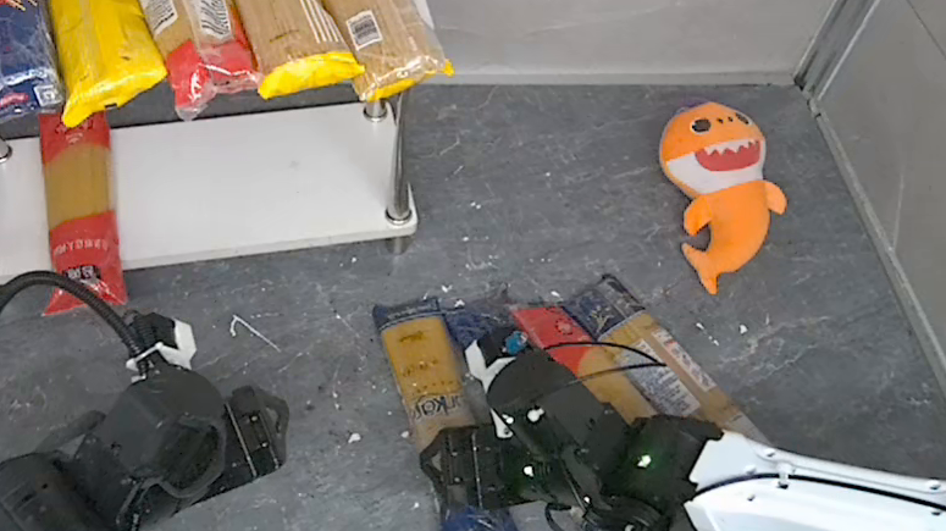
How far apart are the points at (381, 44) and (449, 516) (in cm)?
44.6
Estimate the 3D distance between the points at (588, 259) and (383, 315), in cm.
26.2
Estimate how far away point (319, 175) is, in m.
1.06
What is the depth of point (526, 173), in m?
1.14
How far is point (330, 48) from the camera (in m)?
0.73
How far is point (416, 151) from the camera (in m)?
1.16
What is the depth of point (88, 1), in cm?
76.1
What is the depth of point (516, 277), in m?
1.04
